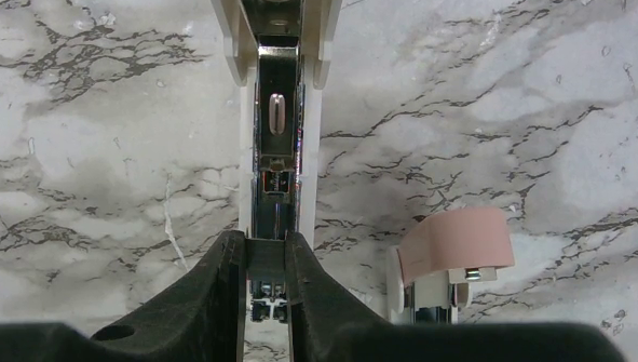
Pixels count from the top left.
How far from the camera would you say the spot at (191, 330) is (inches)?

2.8

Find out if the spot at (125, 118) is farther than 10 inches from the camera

No

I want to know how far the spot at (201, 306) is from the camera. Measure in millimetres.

85

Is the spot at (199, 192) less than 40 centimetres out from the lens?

Yes

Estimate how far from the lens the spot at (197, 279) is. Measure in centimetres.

10.1

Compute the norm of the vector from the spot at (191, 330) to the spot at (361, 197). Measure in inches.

4.9

